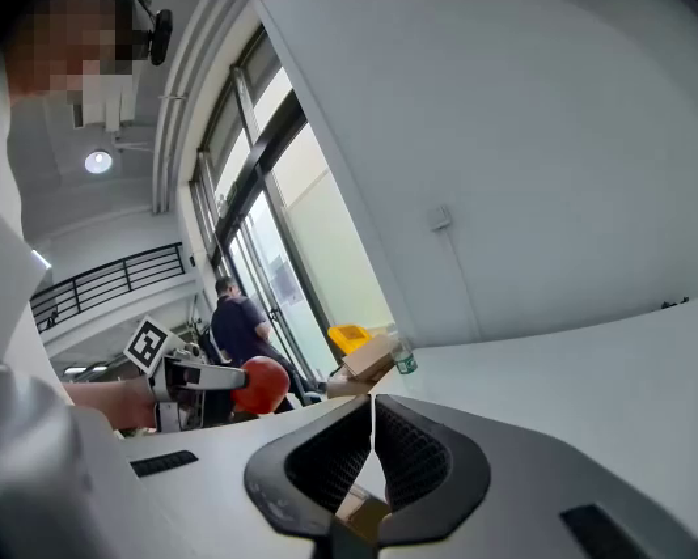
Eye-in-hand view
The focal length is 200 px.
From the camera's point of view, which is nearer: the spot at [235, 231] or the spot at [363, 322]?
spot at [363, 322]
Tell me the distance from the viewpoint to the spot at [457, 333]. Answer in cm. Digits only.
74
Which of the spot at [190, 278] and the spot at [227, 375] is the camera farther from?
spot at [190, 278]
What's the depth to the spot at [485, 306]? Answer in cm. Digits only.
65
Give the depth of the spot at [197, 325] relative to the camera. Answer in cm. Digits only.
309
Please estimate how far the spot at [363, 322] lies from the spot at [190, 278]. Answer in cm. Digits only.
377
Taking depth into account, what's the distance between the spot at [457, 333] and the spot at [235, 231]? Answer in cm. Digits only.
266
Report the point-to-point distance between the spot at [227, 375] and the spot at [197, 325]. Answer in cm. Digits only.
392
